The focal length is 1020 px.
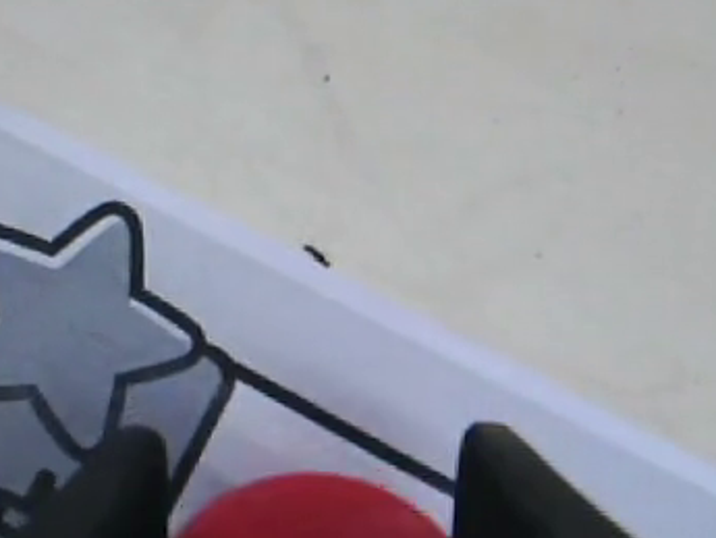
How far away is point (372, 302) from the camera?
0.159m

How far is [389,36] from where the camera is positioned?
0.551 feet

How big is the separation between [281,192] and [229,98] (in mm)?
18

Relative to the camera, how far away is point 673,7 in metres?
0.173

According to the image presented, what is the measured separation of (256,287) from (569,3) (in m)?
0.070

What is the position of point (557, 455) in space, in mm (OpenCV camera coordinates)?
(30, 28, 157)

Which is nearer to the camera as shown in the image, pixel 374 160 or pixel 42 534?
pixel 42 534

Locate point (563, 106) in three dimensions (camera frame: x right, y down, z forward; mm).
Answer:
(33, -26, 168)

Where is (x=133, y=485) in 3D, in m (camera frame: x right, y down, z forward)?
(-0.022, 0.021, 0.099)

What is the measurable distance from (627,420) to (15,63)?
111 mm

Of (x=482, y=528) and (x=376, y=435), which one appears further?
(x=376, y=435)

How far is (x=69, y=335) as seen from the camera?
0.506 feet

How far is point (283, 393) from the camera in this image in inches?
6.11

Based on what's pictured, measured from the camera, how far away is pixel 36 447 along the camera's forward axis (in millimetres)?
151

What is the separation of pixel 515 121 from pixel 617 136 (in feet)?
0.053

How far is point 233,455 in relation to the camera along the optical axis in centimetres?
15.3

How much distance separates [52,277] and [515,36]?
0.084 m

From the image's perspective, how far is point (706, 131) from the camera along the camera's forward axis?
16.9 centimetres

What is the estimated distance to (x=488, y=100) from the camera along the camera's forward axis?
0.167m

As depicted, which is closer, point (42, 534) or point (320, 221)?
point (42, 534)

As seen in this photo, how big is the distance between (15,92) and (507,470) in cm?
10.2
